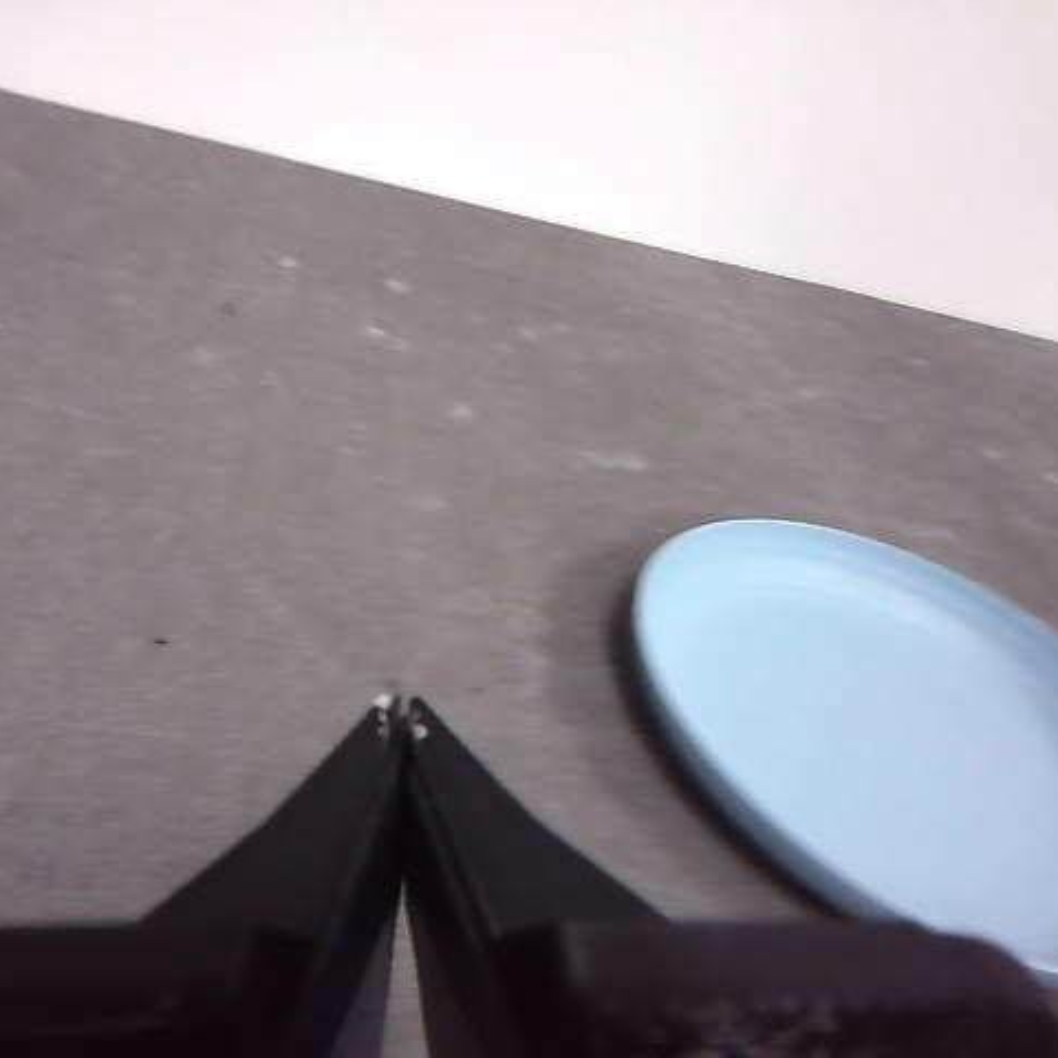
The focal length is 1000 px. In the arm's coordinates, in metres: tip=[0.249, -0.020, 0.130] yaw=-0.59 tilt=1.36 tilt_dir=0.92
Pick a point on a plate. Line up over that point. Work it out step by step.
Plate: pixel (878, 726)
Going straight down, the gripper lands: below the picture
Error right in the picture ≈ 0.204 m
Error up in the picture ≈ 0.163 m
Picture right, in the arm's axes = (cos(yaw), sin(yaw)) = (cos(-0.59), sin(-0.59)) = (0.831, -0.556)
Picture up, in the arm's axes = (-sin(yaw), cos(yaw)) = (0.556, 0.831)
Move = error right × picture right + error up × picture up = 0.204 × (0.831, -0.556) + 0.163 × (0.556, 0.831) = (0.260, 0.022) m
Target = tip + move = (0.249, -0.020) + (0.260, 0.022) = (0.509, 0.002) m
Distance to move = √(0.260² + 0.022²) = 0.261 m
Lined up to begin with (within 0.02 m)? 0.261 ≥ 0.02, so no
